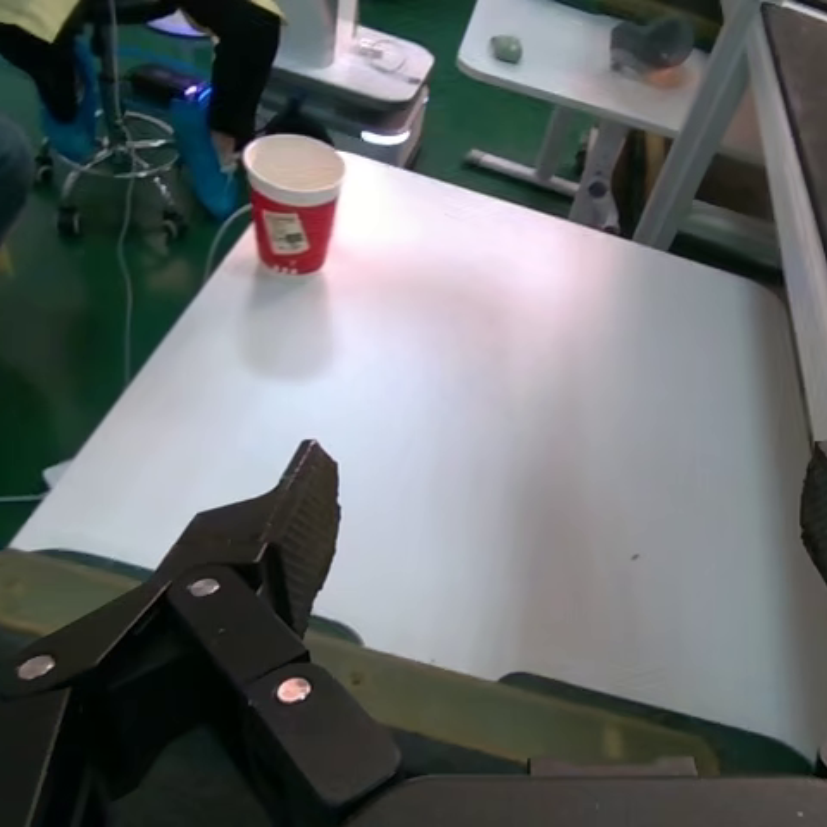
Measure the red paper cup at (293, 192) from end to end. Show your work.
True size ≈ 12.7 cm
Edges: (293, 135), (293, 273)
Apparent size = 273 - 135 = 138 px
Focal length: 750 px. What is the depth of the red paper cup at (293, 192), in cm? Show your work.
Distance from the camera = focal length × true size / apparent size = 750 × 12.7 / 138 = 69.0 cm
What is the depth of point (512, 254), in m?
0.83
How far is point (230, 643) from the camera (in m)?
0.09
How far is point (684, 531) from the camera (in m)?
0.62
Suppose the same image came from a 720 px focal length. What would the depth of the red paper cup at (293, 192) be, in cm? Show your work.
Distance from the camera = focal length × true size / apparent size = 720 × 12.7 / 138 = 66.3 cm
